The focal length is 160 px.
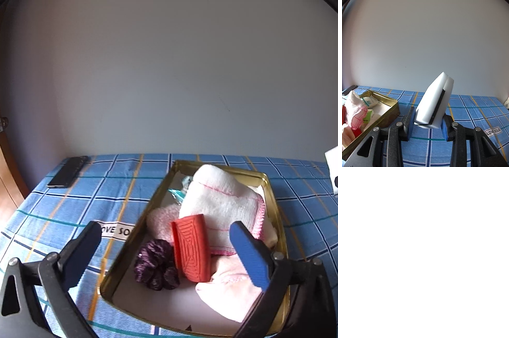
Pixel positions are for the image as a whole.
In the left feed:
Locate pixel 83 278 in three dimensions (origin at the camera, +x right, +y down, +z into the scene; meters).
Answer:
(-0.114, 0.145, 0.152)

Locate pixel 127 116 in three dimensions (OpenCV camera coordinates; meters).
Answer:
(-0.115, -0.146, 0.415)

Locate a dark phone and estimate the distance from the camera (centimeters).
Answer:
[68, 172], 38.6 centimeters

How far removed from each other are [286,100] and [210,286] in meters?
0.511

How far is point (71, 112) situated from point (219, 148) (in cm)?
46.1

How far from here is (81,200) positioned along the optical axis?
11.72 inches

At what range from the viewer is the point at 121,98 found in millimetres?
388

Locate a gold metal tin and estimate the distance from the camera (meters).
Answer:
(251, 177), 0.293 meters

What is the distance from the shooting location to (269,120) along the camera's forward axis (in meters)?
0.395

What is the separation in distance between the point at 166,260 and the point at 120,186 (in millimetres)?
219

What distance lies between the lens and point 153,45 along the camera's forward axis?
1.025ft

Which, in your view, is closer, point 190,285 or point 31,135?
point 190,285

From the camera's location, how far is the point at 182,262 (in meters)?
0.150

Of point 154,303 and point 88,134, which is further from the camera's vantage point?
point 88,134

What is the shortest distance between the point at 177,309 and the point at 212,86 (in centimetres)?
45.4

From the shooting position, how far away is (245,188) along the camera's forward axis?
0.185 m

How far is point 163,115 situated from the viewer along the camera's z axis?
41.2 cm

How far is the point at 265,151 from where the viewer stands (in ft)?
1.457

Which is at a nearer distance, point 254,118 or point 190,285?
point 190,285

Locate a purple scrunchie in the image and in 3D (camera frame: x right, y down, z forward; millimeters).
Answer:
[155, 265], at (-14, 101, 145)
